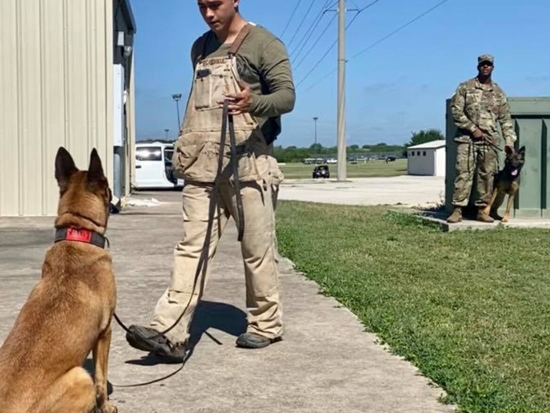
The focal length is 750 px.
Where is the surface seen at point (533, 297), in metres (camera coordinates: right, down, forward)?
(1.96, 0.69, 5.92)

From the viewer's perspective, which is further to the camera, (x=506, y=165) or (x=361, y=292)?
(x=506, y=165)

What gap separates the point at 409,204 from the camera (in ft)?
55.9

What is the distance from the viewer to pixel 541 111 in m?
11.2

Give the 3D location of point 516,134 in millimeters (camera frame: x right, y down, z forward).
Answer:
(3463, -1040, 11083)

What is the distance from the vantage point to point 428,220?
10957mm

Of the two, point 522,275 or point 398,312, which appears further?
point 522,275

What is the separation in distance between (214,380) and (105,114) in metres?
9.59

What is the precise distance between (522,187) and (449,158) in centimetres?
110

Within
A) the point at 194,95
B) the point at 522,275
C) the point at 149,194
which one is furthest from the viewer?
the point at 149,194

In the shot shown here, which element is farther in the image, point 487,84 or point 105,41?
point 105,41

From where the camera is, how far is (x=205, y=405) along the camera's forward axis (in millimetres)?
3405

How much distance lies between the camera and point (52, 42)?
12.4m

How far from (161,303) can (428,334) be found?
1.63 metres

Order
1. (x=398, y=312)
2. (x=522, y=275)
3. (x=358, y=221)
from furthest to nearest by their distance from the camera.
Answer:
(x=358, y=221) → (x=522, y=275) → (x=398, y=312)

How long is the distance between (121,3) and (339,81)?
19142 mm

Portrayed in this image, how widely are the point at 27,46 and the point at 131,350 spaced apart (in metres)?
9.26

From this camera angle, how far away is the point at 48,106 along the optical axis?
1241 centimetres

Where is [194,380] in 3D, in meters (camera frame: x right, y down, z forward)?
(-0.41, 0.87, 3.79)

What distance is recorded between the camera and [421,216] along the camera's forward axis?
11.6m

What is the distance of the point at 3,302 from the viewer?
5451mm

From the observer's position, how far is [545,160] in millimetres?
11185

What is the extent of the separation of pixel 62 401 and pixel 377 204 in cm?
1464
